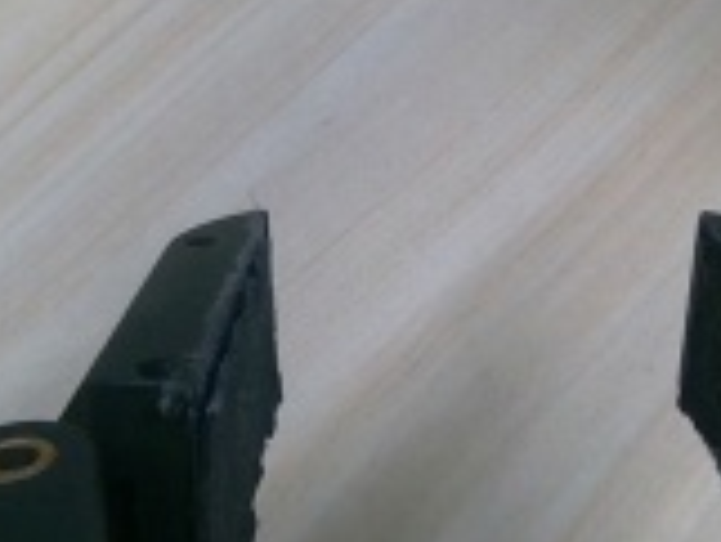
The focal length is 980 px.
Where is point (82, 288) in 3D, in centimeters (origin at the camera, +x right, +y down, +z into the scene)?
(-4.5, 0.3, 16.0)

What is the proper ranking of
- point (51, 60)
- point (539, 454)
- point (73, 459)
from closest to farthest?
point (73, 459) < point (539, 454) < point (51, 60)

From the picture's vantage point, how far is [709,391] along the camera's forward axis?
10.1cm

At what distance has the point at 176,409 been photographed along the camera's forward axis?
0.074 metres

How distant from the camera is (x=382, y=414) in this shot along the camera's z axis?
0.154m

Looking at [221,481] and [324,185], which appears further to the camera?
[324,185]

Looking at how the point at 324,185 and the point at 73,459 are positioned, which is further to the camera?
the point at 324,185

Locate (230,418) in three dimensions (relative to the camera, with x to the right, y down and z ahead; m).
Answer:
(-0.011, 0.013, 0.085)

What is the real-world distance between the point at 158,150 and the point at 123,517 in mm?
103

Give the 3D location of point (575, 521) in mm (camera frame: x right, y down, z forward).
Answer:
(33, 38, 149)

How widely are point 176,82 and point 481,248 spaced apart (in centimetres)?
6.2

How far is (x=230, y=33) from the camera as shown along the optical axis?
0.587 ft

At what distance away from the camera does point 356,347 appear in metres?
0.158

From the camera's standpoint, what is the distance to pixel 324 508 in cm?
14.9

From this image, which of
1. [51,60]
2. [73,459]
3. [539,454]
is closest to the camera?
[73,459]

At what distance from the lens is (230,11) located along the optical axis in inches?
7.12

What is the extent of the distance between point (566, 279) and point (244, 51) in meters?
0.071

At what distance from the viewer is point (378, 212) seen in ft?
0.547

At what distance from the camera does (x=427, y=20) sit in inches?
7.16

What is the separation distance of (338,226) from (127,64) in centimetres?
4.9

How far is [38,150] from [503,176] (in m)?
0.081

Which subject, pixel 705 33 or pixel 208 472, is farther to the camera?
pixel 705 33
